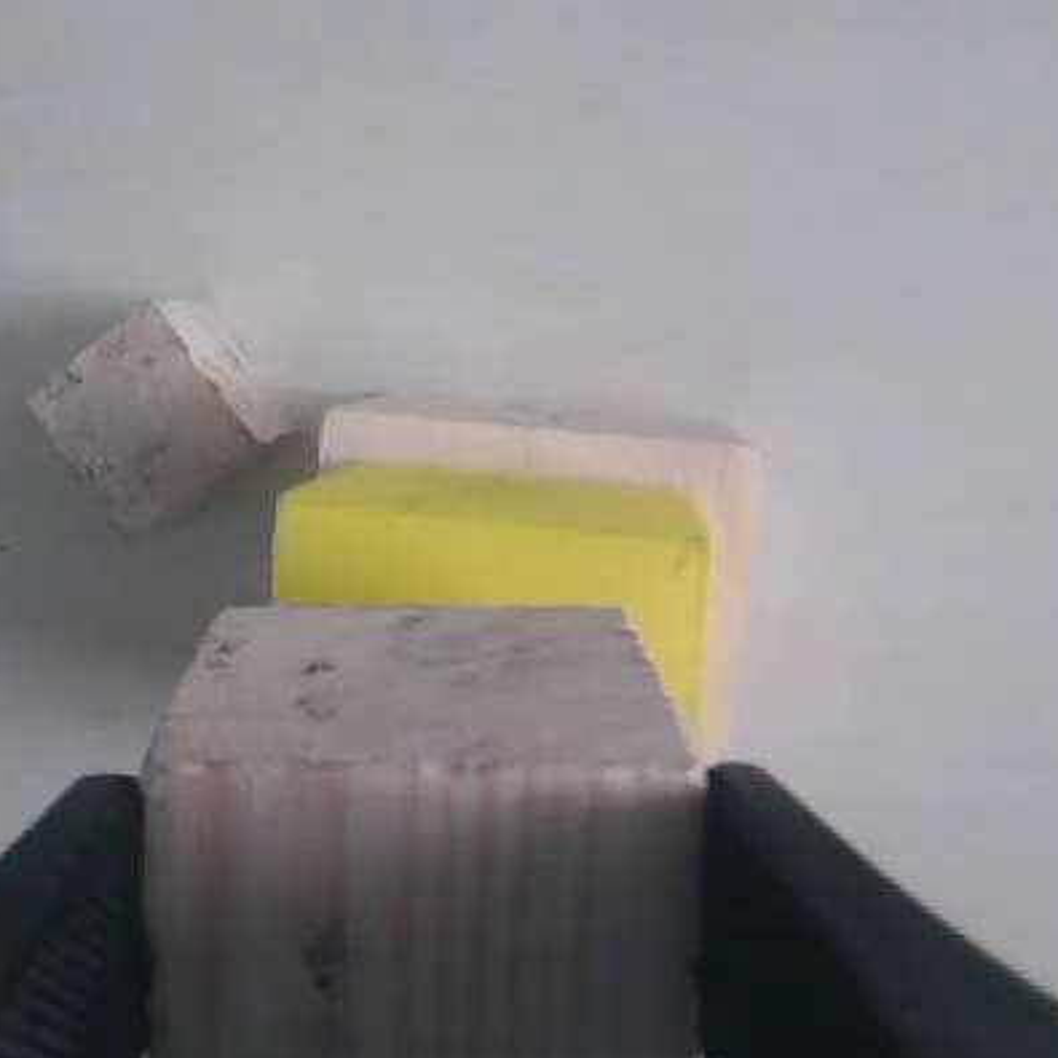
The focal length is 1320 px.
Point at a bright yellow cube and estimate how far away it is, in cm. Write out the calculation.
Location: (368, 534)
Edges: (293, 490), (702, 608)
Size in pixels = √((702 - 293)² + (608 - 490)²) = 426 px
True size ≈ 6.0 cm
Distance = focal length · true size / size in pixels = 1320 · 6.0 / 426 = 18.6 cm
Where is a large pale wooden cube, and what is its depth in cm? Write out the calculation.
Location: (421, 815)
Edges: (148, 901), (695, 901)
Size in pixels = 695 - 148 = 547 px
True size ≈ 4.3 cm
Distance = focal length · true size / size in pixels = 1320 · 4.3 / 547 = 10.4 cm
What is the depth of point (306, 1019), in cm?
7.8
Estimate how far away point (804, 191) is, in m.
0.298
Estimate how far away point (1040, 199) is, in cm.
28.8
